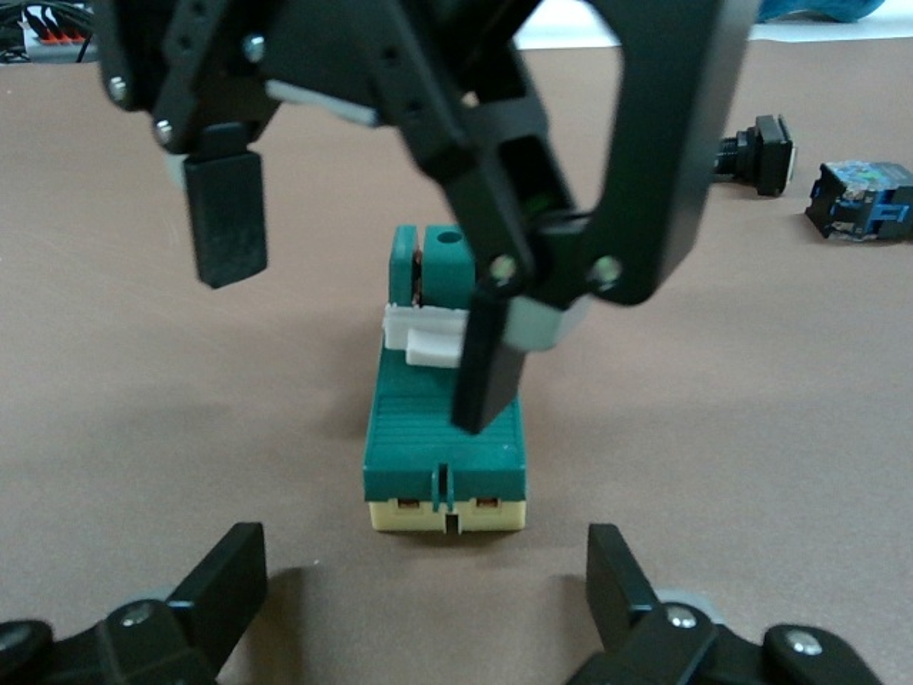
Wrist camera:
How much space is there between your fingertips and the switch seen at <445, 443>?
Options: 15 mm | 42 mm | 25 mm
42 mm

